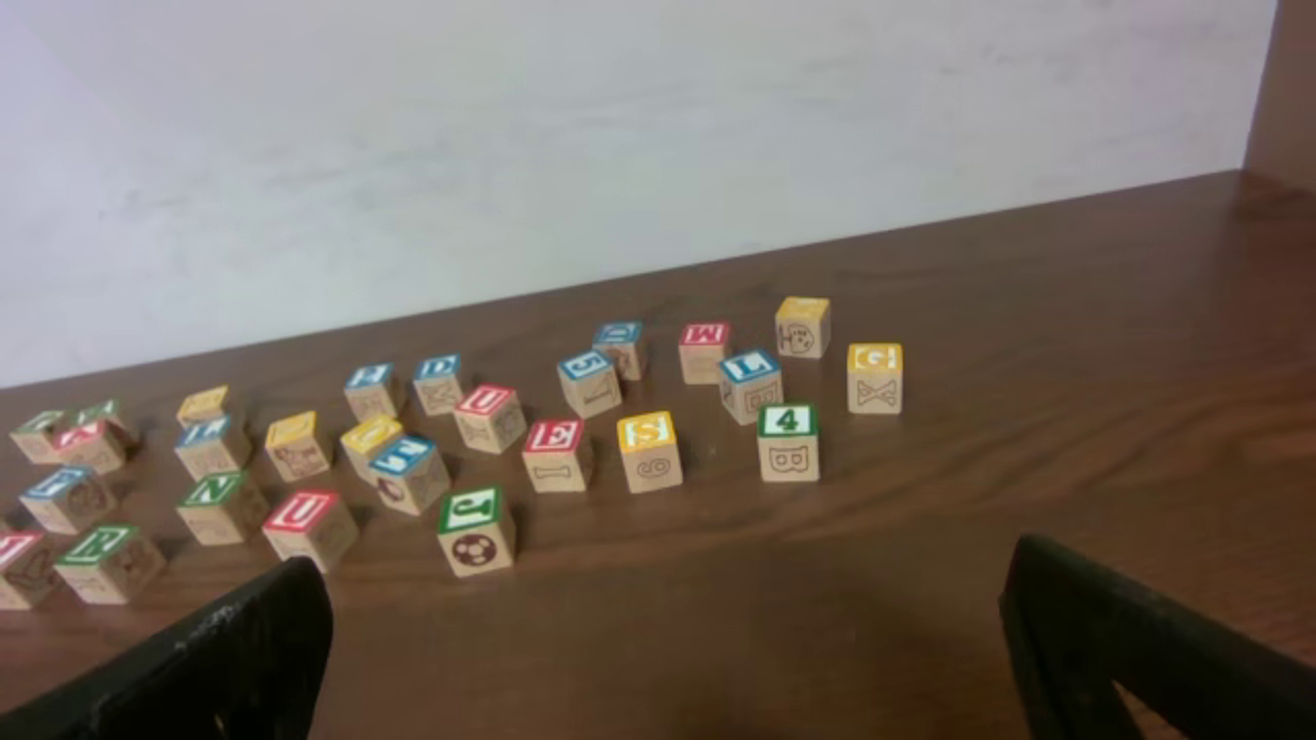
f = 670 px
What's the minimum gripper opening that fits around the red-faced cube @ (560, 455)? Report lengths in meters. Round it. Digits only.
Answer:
0.04
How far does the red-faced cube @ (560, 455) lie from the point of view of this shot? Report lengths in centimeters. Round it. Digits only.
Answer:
36
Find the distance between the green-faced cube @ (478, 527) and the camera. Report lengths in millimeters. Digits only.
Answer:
323
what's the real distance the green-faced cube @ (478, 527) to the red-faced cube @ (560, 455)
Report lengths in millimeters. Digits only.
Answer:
61
